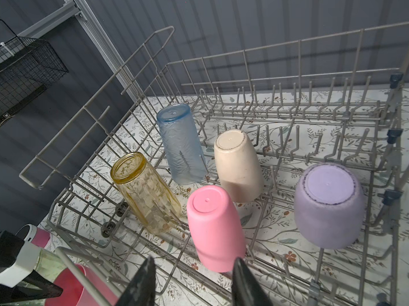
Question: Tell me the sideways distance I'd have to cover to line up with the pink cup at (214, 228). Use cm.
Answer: Right 3 cm

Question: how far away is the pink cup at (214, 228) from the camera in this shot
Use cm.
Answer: 24 cm

